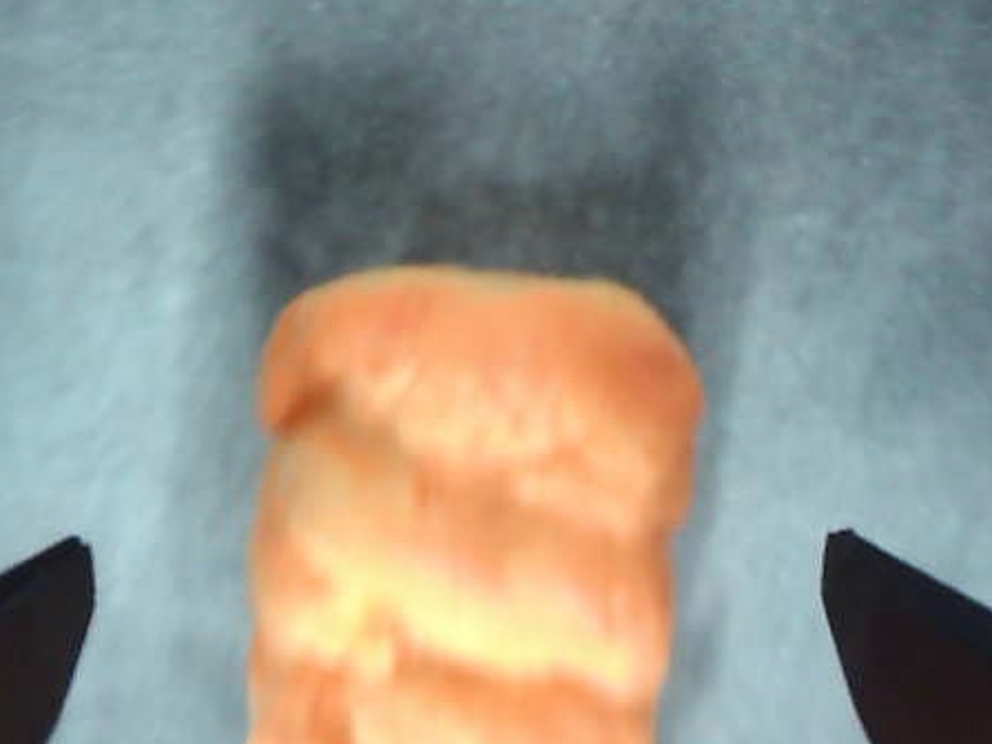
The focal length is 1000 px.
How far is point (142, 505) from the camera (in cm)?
16.8
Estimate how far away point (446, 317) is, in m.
0.124
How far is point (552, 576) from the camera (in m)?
0.118
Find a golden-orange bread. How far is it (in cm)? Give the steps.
Position in the image: (479, 479)
Endpoints: (252, 559), (672, 580)
Size in pixels = sqrt((672 - 252)^2 + (580 - 559)^2) = 421 px
Actual size: about 5.4 cm
Depth = focal length * actual size / size in pixels = 1000 * 5.4 / 421 = 12.8 cm
